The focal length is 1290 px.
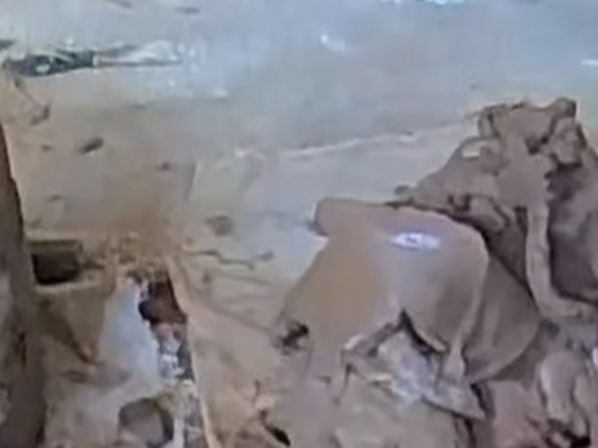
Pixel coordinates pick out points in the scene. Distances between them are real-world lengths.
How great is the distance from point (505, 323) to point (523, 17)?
857 millimetres

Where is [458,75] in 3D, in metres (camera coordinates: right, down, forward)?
(0.167, -0.155, 1.346)

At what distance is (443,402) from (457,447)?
0.026 meters

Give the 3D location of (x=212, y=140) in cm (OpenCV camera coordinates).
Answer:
(-8.5, -8.2, 126.7)

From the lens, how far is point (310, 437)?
82.3cm

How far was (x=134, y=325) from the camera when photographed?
0.933 m

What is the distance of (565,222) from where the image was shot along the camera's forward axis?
2.446ft

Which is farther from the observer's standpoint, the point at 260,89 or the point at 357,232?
the point at 260,89

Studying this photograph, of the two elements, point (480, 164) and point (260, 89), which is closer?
point (480, 164)

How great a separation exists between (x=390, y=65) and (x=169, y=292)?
476 millimetres

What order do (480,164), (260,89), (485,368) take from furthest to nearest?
(260,89) → (480,164) → (485,368)

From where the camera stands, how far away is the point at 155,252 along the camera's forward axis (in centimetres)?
105.3

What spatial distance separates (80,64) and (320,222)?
66.9 cm

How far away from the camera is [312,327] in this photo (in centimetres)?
81.6

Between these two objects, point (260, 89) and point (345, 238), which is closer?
point (345, 238)

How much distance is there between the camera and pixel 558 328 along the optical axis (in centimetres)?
71.1

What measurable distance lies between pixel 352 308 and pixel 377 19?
784mm

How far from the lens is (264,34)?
4.862ft

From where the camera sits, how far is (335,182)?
3.871ft

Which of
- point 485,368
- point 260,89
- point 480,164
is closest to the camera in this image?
point 485,368

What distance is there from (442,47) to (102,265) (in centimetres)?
54.0

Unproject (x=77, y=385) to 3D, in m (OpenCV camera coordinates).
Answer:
(-0.159, 0.116, 0.932)

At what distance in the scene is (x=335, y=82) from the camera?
1.328 m
